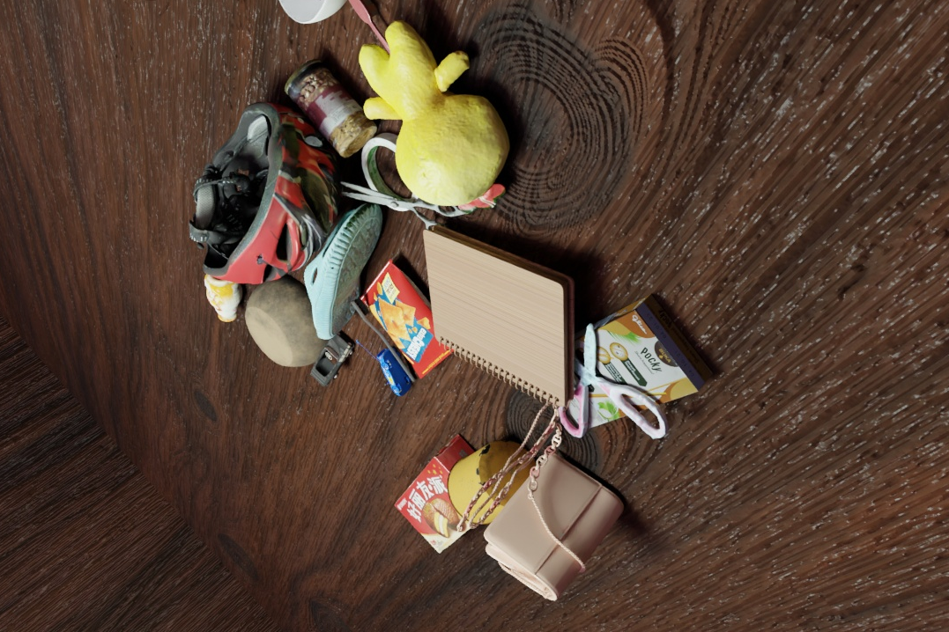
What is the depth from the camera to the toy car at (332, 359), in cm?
129.3
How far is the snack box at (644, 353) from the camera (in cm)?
87.4
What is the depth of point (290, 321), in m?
1.299
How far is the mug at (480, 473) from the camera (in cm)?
111.5
